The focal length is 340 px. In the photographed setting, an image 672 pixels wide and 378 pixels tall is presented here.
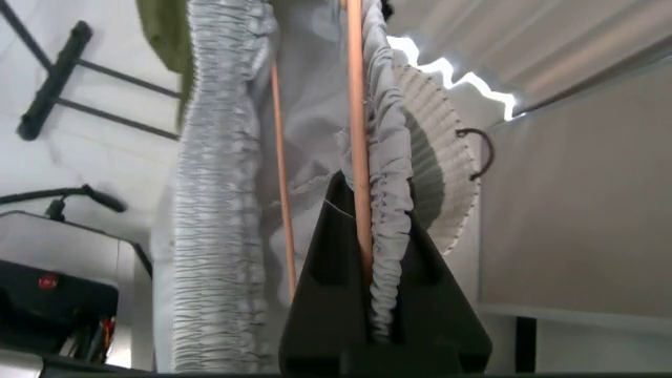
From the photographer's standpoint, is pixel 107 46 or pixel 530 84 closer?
pixel 107 46

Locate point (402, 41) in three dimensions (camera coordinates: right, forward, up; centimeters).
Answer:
(30.7, 153.5, 66.9)

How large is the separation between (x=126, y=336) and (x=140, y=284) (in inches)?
4.50

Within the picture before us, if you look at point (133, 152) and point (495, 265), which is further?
point (495, 265)

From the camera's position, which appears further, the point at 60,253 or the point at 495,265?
the point at 495,265

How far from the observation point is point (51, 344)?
72.8 cm

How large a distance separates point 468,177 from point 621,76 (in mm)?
760

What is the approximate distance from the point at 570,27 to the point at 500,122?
1.669 feet

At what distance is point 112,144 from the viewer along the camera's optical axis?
3.393 feet

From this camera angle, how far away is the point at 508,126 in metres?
1.536

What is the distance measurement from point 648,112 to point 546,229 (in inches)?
18.80

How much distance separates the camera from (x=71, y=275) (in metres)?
0.728

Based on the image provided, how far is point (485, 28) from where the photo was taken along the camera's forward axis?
1387 millimetres

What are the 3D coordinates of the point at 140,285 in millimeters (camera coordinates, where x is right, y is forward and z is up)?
(-458, 787, -227)

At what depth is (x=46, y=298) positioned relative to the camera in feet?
2.357

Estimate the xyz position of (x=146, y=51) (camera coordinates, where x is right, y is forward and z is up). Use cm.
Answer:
(-63.9, 113.5, 46.3)

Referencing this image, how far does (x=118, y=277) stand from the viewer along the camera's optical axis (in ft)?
2.476

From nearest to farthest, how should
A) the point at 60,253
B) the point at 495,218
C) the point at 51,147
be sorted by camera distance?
the point at 60,253, the point at 51,147, the point at 495,218

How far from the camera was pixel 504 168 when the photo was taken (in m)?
1.491

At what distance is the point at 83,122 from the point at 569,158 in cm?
164.6

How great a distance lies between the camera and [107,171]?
101.4cm

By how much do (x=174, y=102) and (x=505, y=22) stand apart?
1286mm

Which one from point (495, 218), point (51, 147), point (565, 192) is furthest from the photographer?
point (495, 218)
